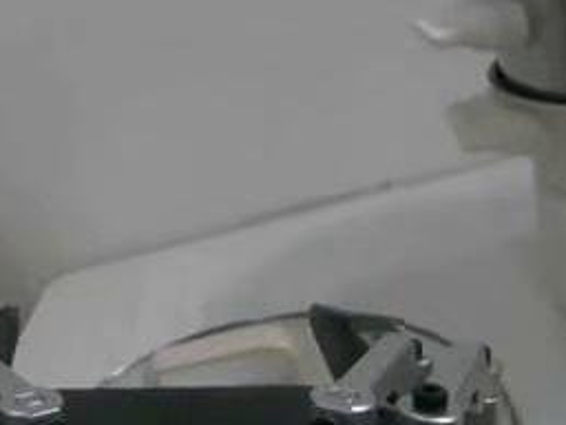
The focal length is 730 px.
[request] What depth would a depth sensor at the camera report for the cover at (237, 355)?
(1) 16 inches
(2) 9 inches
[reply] (1)
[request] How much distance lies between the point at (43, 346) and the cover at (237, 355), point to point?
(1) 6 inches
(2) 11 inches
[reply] (2)
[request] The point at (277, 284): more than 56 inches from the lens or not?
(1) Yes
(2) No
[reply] (2)
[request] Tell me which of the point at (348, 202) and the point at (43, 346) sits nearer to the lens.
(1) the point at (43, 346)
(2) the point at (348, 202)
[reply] (1)
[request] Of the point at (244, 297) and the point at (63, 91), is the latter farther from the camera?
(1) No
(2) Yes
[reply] (2)
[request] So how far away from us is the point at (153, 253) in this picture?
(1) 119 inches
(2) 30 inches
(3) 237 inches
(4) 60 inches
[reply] (2)
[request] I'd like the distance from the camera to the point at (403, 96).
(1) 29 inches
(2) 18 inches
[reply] (1)
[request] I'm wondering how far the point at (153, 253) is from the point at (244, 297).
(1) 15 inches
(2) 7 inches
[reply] (2)
